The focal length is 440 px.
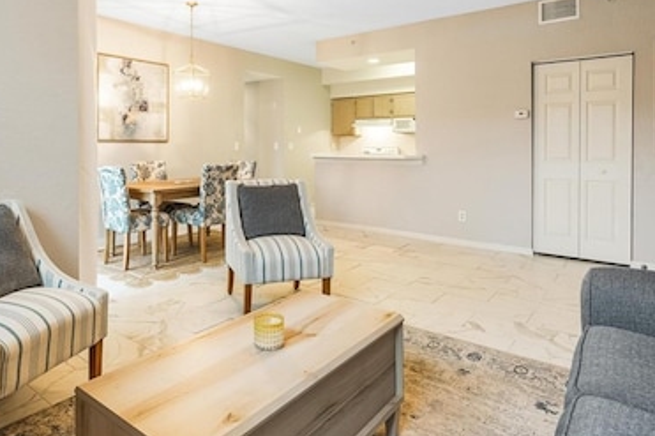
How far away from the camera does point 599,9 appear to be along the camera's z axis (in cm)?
423

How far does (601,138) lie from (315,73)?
4.58 metres

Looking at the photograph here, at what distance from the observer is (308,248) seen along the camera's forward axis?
2.94 m

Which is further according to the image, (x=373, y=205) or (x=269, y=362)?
(x=373, y=205)

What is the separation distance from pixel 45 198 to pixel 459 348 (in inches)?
94.7

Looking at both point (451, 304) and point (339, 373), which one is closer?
point (339, 373)

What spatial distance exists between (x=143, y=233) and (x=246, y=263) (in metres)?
2.04

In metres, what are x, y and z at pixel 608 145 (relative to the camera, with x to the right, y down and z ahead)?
(2.50, -0.71, 4.42)

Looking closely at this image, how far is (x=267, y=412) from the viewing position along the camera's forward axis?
46.0 inches

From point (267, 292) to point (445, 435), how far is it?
177 centimetres

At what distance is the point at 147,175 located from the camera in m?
4.69

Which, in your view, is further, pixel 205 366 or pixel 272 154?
pixel 272 154

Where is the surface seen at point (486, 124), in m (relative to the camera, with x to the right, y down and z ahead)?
(1.63, -1.04, 4.91)

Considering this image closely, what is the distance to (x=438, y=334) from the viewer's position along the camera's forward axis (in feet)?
9.22

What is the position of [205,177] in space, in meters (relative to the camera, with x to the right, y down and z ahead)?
(-1.13, -0.38, 3.85)

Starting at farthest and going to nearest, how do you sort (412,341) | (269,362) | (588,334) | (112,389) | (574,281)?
(574,281) → (412,341) → (588,334) → (269,362) → (112,389)

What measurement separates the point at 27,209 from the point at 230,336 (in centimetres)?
143

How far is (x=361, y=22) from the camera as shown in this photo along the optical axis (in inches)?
196

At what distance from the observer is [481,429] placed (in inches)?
77.1

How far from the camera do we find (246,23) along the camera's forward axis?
4.74 m

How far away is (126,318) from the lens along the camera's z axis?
8.98ft

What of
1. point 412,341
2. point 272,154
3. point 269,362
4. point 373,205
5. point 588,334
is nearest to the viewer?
point 269,362

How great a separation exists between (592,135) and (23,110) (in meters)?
4.71
